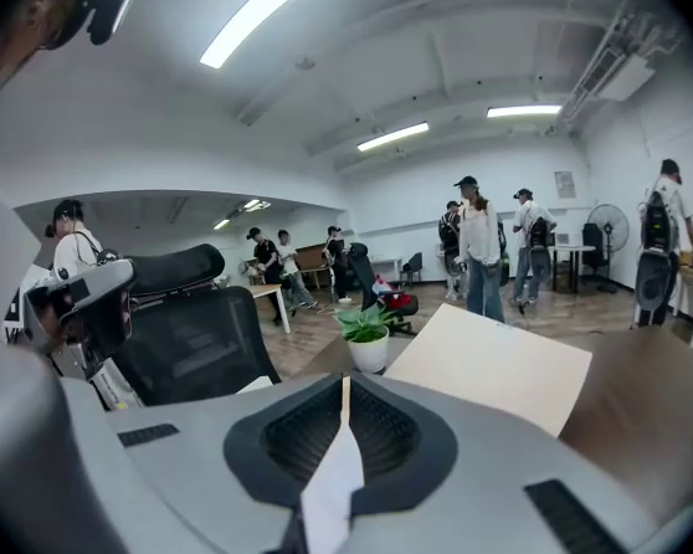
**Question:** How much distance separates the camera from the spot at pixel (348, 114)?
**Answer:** 271.7 cm

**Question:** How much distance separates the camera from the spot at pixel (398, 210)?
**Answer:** 417.8 cm

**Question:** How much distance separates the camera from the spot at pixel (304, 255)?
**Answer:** 603.3 cm

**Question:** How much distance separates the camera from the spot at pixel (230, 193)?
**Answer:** 225.5 cm

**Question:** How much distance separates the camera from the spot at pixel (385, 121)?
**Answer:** 268.8 cm

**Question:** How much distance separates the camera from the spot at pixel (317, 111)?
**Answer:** 253.2 cm

